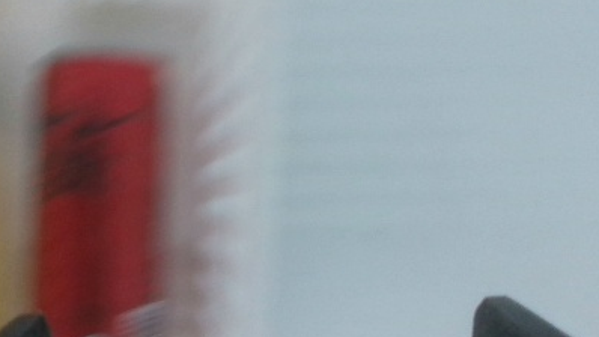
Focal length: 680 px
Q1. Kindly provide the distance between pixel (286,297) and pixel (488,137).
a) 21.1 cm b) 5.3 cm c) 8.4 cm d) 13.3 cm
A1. d

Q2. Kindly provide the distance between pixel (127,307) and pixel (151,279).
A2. 1.6 cm

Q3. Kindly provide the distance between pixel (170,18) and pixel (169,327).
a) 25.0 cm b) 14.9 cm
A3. b

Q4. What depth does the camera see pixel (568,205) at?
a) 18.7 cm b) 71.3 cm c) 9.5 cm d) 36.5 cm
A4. d

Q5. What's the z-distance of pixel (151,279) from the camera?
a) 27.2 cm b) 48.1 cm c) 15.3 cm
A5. a

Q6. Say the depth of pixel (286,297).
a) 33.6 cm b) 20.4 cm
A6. a

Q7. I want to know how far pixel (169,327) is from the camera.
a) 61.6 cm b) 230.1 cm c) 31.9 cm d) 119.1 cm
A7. c

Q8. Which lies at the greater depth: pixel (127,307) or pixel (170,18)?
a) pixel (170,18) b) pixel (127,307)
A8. a

